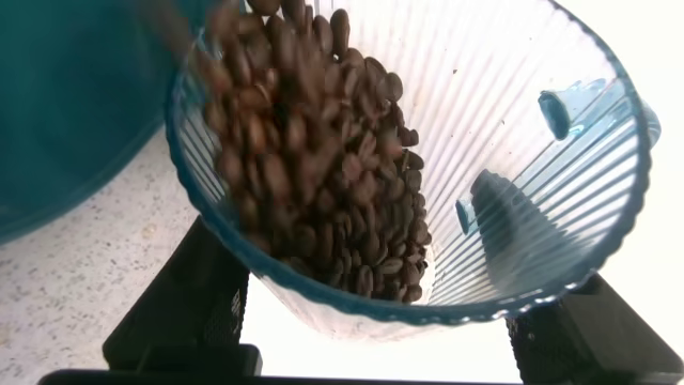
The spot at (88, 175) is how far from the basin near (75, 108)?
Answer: Approximately 2.4 centimetres
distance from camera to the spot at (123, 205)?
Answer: Approximately 22.7 centimetres
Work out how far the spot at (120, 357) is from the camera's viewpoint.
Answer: Approximately 6.2 centimetres
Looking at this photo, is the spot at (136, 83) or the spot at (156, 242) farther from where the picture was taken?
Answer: The spot at (156, 242)
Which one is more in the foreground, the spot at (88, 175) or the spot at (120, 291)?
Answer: The spot at (88, 175)
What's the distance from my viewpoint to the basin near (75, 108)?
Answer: Approximately 10.5 centimetres
